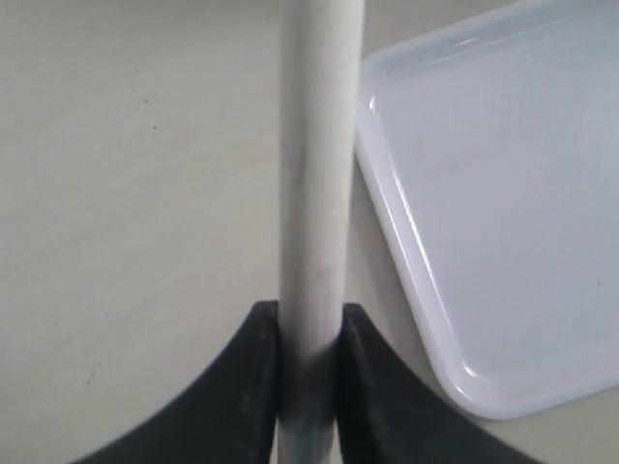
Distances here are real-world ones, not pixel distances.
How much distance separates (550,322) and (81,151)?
269mm

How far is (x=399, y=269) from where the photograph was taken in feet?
0.811

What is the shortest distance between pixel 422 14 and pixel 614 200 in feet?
0.471

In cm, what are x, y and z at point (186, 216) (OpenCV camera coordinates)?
(-6.7, 0.3, 26.3)

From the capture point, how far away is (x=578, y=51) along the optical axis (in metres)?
0.262

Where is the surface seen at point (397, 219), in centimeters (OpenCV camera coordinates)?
(4.7, 0.5, 24.9)

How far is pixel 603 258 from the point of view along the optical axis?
9.72 inches

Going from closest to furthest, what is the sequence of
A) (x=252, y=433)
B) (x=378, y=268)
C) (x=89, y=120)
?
(x=252, y=433), (x=378, y=268), (x=89, y=120)

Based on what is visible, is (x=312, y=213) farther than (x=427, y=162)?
No

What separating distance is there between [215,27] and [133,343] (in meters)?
0.183

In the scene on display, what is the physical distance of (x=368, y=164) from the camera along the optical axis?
25.3cm

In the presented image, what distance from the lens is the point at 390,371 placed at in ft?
0.276

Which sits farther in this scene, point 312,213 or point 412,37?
point 412,37

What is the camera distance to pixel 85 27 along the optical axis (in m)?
0.281

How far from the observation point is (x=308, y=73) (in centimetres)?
7.2

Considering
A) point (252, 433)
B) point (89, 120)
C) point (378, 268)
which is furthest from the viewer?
point (89, 120)

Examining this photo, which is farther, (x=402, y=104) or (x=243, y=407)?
(x=402, y=104)

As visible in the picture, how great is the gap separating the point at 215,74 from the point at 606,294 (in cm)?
24.0

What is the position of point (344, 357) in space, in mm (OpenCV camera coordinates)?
(7, 29, 94)

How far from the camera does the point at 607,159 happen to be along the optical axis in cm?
25.3

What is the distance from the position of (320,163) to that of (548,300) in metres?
0.215

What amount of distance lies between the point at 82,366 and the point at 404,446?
9.46 inches

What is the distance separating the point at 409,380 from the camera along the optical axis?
82 millimetres
